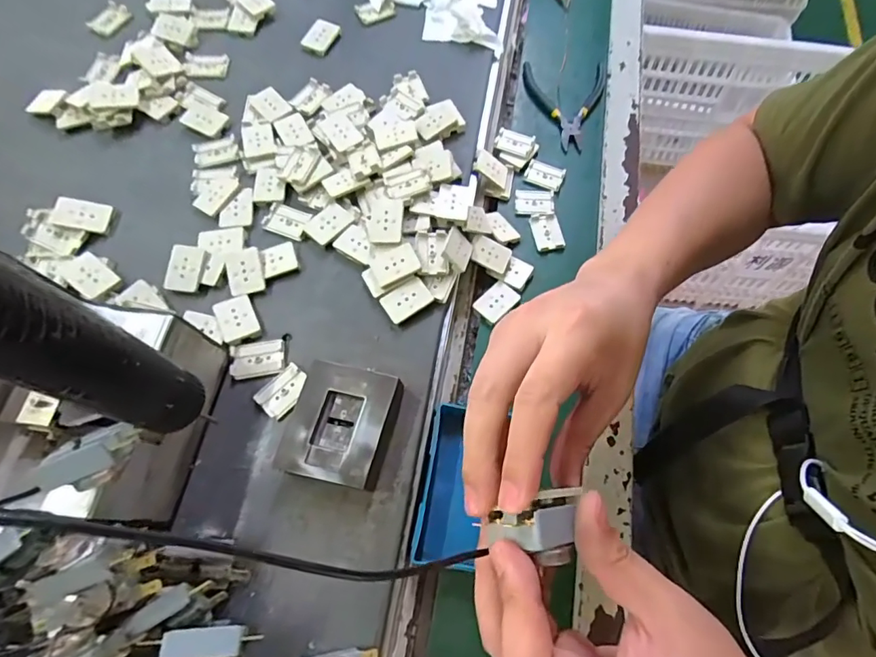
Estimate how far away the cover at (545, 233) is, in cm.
48.6
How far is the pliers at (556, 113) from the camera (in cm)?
55.0
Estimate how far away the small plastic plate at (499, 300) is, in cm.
45.0
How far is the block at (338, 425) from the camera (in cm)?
35.9
